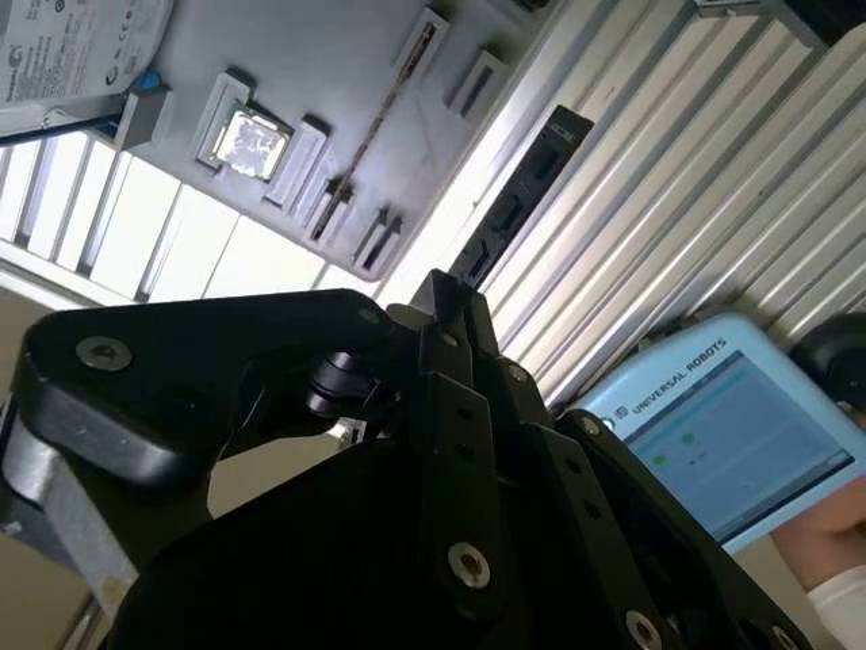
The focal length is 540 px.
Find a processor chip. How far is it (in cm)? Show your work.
Position in the image: (251, 145)
Edges: (238, 172), (263, 117)
Apparent size = sqrt((263 - 238)^2 + (172 - 117)^2) = 60 px
Real size: about 3.5 cm
Distance from the camera = focal length * real size / apparent size = 540 * 3.5 / 60 = 31.5 cm
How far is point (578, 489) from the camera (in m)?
0.08
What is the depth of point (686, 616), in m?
0.08
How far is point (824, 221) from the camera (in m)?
0.36
